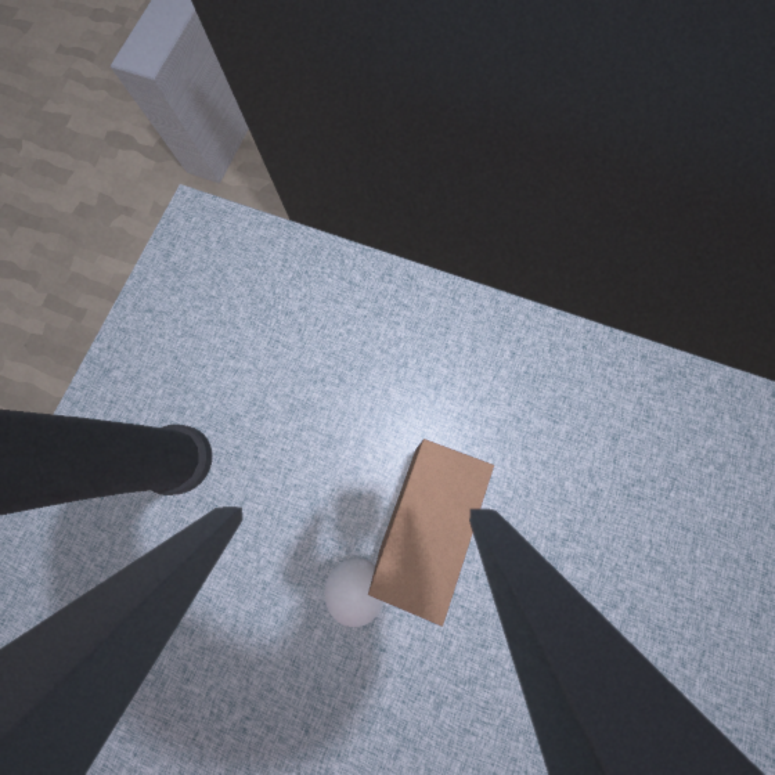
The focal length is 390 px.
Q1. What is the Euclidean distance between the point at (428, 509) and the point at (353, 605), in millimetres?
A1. 175

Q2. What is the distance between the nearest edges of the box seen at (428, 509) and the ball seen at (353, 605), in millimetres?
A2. 14

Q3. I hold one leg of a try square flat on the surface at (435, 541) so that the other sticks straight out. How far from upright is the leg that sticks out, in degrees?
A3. 0

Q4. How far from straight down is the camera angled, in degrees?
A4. 12

